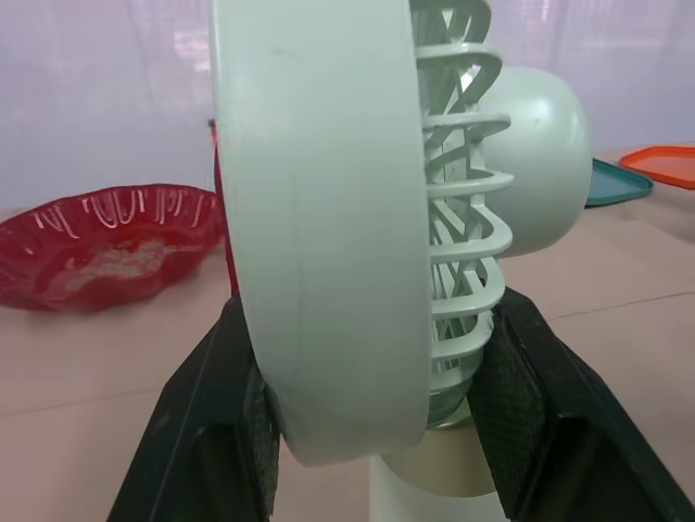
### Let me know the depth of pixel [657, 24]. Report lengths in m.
Roughly 0.800 m

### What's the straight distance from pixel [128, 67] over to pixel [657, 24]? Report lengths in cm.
Roughly 93.3 cm

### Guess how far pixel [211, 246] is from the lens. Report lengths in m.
Roughly 0.429 m

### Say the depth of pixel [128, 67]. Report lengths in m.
Roughly 0.636 m

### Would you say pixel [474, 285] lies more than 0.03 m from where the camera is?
Yes

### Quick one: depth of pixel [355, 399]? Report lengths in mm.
Roughly 62 mm

